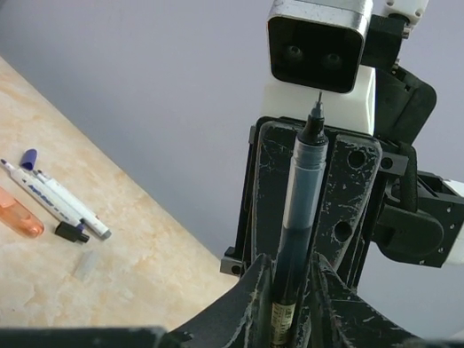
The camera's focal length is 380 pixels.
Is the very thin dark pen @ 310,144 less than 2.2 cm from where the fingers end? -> No
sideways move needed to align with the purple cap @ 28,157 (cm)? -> Estimate: 30.9 cm to the left.
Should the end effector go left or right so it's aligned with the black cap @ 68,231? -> Left.
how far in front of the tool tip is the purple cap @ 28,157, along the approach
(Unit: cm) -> 25.7 cm more.
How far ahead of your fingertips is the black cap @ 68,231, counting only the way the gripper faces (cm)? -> That'd be 17.1 cm.
